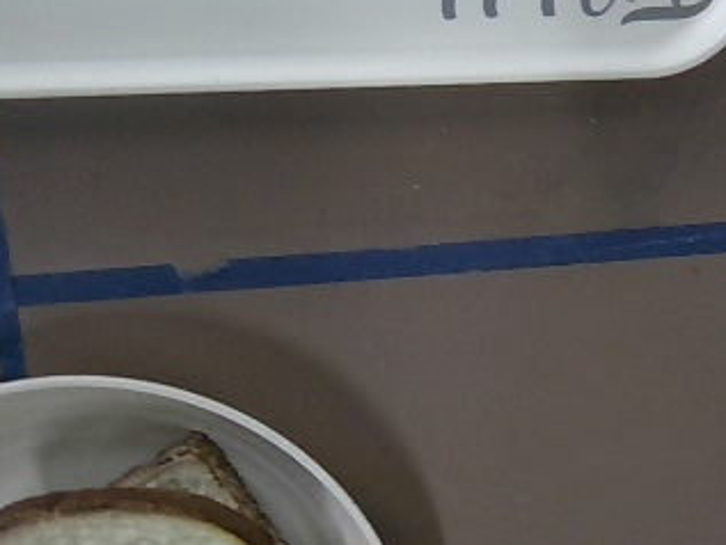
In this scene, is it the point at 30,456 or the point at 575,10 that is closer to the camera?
the point at 575,10

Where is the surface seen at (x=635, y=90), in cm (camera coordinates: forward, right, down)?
(32.1, 8.3, -5.5)

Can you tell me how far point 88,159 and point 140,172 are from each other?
0.63 inches

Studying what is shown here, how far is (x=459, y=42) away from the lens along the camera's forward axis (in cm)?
31.6

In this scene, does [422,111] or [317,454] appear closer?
[422,111]

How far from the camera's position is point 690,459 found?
345 millimetres

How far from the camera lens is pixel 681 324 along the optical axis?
33.6 cm

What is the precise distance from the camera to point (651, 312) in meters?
0.34

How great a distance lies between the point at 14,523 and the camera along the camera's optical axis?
303 mm

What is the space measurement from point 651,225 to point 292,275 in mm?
113

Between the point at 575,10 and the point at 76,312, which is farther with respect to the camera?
the point at 76,312

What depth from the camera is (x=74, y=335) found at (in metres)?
0.34

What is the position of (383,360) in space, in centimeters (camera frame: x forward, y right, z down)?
(33.9, 0.7, 2.8)

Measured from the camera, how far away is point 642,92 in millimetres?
321

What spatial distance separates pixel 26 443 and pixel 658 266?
20.6 cm

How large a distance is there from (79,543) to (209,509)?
37 mm

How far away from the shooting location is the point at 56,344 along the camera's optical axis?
340mm

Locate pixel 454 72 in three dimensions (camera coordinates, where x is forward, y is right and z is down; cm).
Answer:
(31.2, 2.7, -5.8)

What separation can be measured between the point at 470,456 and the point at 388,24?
0.14m

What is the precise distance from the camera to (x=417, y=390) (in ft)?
1.12

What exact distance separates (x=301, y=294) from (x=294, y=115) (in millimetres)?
55
